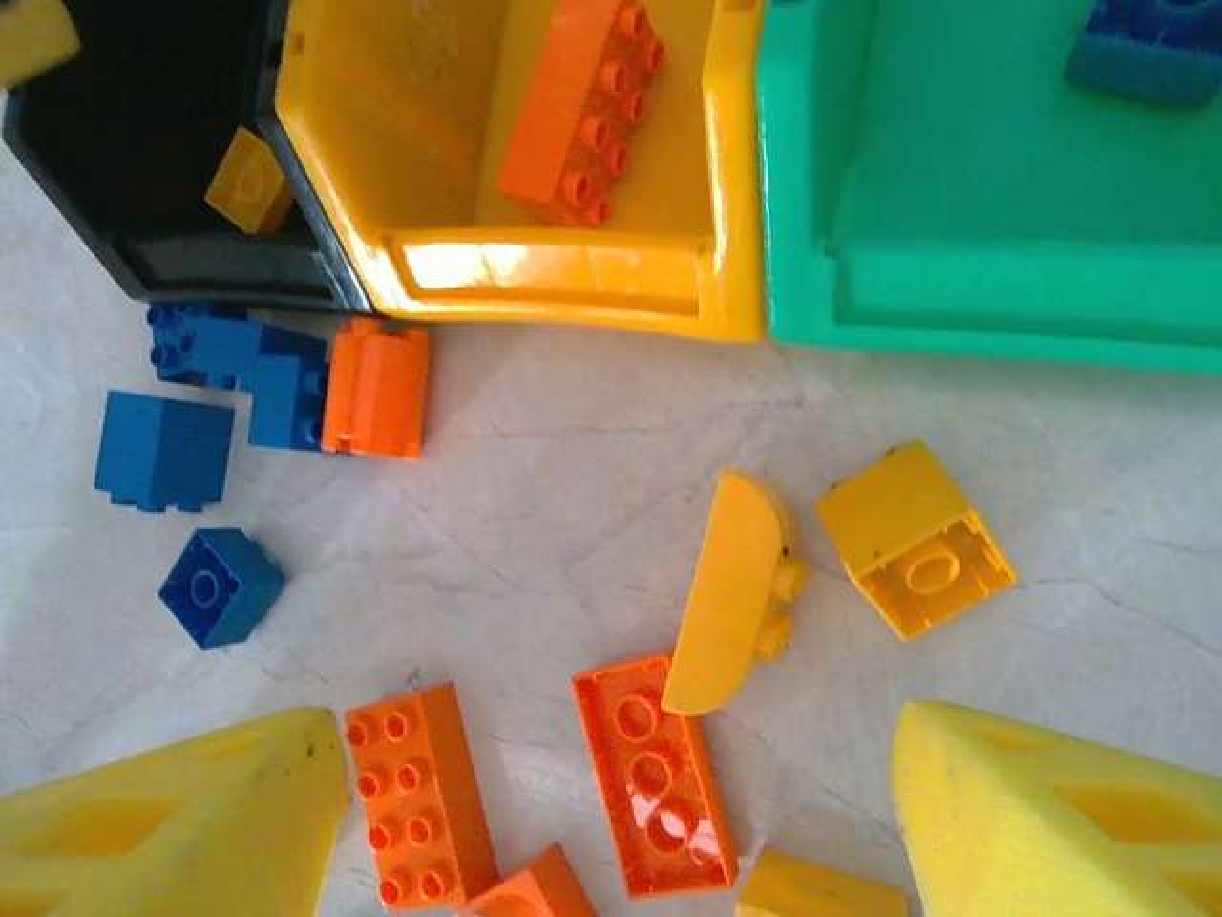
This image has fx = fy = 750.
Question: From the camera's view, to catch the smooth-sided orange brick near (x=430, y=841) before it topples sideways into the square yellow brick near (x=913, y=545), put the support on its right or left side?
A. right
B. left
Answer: A

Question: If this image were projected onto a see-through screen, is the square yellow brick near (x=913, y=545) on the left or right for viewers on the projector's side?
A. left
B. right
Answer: B

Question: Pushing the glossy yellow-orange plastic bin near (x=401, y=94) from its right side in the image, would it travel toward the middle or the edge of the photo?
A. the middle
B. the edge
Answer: B

